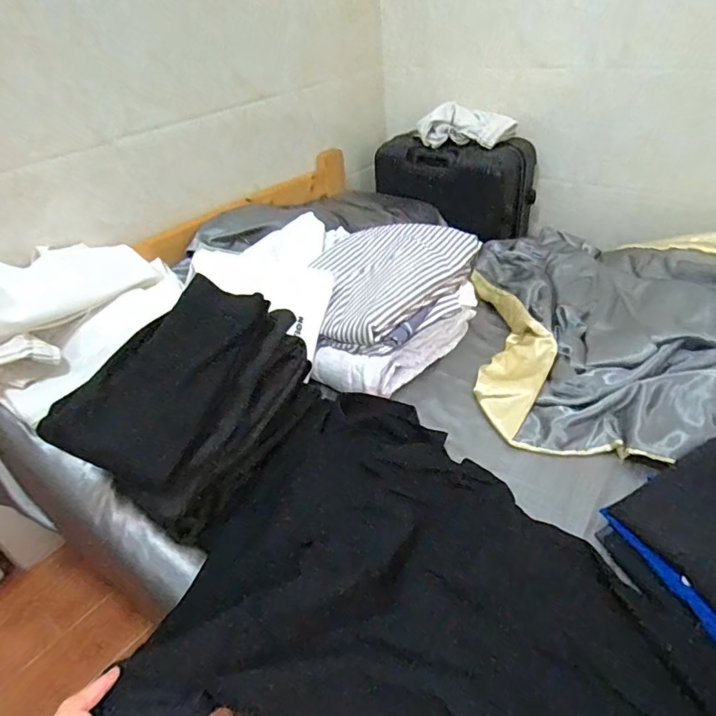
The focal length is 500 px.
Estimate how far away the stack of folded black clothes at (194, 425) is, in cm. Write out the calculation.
Edge pixels: (283, 308), (125, 498)
Actual span ~ 37.6 cm
Apparent span = sqrt((283 - 125)**2 + (498 - 308)**2) = 247 px
Distance = focal length * actual span / apparent span = 500 * 37.6 / 247 = 76.1 cm
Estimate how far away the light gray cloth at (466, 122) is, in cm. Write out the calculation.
Edge pixels: (416, 125), (517, 125)
Actual span ~ 29.2 cm
Apparent span = 517 - 416 = 101 px
Distance = focal length * actual span / apparent span = 500 * 29.2 / 101 = 144.6 cm
